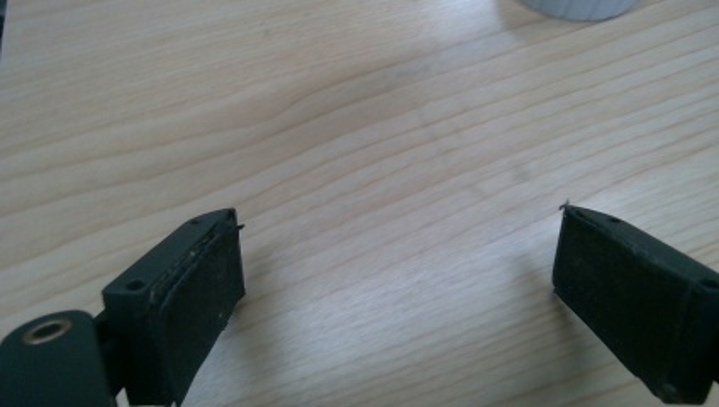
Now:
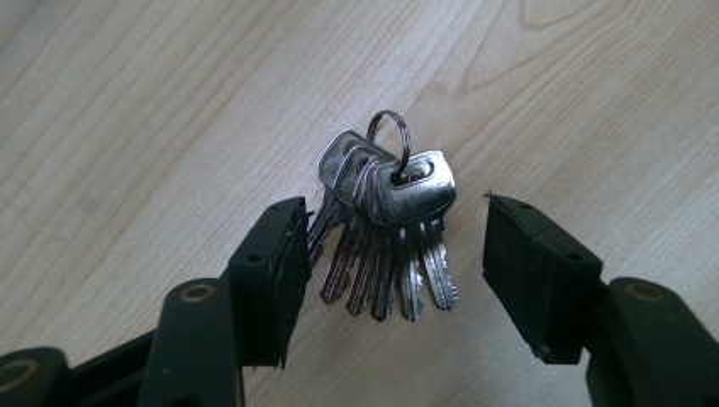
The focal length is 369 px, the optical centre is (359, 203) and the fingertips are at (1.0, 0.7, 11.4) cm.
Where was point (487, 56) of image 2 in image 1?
out of view
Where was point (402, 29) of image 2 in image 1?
out of view
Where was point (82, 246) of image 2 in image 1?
[497, 207]
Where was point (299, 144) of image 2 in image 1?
out of view
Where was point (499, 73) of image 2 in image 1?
out of view
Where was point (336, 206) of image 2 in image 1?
out of view
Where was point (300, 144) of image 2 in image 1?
out of view
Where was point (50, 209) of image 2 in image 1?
[476, 160]
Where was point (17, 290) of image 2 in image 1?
[404, 219]
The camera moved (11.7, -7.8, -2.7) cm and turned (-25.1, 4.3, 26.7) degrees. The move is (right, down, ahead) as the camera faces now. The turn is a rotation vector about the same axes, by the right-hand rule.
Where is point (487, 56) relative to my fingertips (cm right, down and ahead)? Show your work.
Same point in image 1: out of view, so can't triangulate
Estimated depth: about 11.9 cm
Right of the camera = (x - centre x) * depth / focal length = (487 - 359) * 11.9 / 369 = 4.1 cm
Down from the camera = (y - centre y) * depth / focal length = (56 - 203) * 11.9 / 369 = -4.7 cm
Offset = (right, down, depth) - fingertips = (4.1, -4.7, 11.9) - (1.0, 0.7, 11.4) = (3.1, -5.4, 0.5) cm
Is that point where the fingertips would close? no
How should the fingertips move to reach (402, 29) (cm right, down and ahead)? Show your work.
Same point in image 1: out of view, so can't triangulate
Estimated depth: about 12.0 cm
Right of the camera = (x - centre x) * depth / focal length = (402 - 359) * 12.0 / 369 = 1.4 cm
Down from the camera = (y - centre y) * depth / focal length = (29 - 203) * 12.0 / 369 = -5.7 cm
Offset = (right, down, depth) - fingertips = (1.4, -5.7, 12.0) - (1.0, 0.7, 11.4) = (0.4, -6.4, 0.6) cm
Is that point where the fingertips would close? no
